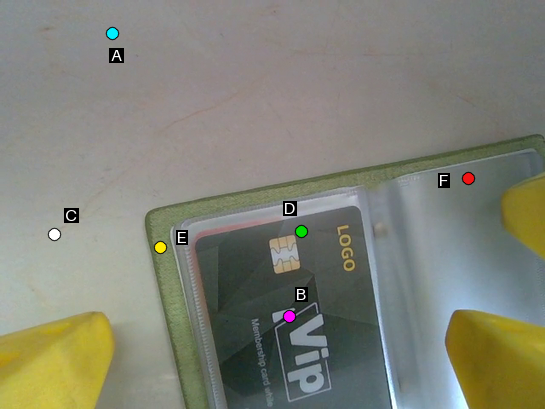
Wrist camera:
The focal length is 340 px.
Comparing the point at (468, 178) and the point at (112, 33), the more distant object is the point at (468, 178).
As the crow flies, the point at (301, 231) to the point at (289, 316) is 0.027 meters.
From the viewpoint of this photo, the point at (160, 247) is 0.106 meters away.
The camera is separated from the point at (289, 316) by 0.105 meters.
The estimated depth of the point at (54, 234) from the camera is 0.101 meters.
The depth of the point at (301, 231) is 0.106 meters.
